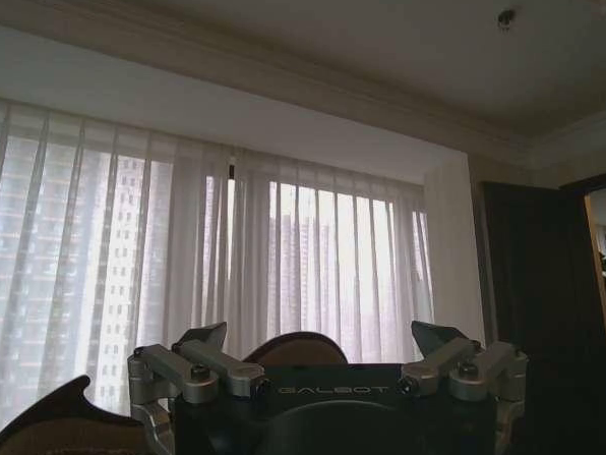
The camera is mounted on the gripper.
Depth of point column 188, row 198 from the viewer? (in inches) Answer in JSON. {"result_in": 103.5}
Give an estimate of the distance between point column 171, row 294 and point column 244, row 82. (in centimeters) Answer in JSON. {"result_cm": 132.3}
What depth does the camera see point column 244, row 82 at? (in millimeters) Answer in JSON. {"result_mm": 1981}
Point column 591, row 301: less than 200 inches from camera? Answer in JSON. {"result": true}
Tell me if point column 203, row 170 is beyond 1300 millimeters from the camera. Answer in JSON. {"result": true}
